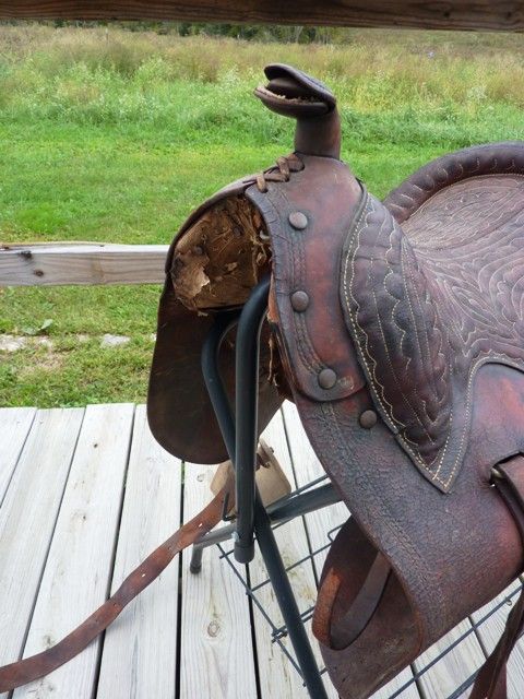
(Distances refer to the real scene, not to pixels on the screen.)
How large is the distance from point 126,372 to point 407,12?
55.6 inches

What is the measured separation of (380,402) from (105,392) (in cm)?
168

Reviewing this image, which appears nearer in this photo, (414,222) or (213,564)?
(414,222)

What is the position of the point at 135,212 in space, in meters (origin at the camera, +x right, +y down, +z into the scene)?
(-0.59, -0.64, 3.14)

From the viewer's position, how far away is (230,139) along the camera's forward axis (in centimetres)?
406

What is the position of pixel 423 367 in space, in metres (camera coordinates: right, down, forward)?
(0.14, 0.02, 0.57)

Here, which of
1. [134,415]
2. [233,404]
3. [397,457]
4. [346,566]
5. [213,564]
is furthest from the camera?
[134,415]

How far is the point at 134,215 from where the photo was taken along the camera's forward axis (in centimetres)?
311

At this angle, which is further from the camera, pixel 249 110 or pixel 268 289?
pixel 249 110

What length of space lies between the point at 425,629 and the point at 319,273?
296 mm

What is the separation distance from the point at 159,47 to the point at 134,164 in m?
2.55

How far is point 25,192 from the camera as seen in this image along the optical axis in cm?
327

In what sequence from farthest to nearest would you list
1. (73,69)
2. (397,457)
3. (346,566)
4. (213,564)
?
(73,69) > (213,564) > (346,566) > (397,457)

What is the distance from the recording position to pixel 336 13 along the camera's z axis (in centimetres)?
118

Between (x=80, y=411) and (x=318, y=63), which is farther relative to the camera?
(x=318, y=63)

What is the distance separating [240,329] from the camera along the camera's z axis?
25.1 inches

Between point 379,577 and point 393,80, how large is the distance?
4.89 metres

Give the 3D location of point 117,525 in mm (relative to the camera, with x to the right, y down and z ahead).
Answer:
(-308, 375, 1423)

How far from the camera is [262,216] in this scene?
0.54m

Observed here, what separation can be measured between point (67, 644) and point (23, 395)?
111cm

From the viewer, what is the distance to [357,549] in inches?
28.4

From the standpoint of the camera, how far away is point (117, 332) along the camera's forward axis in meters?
2.42

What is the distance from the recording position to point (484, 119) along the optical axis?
444cm
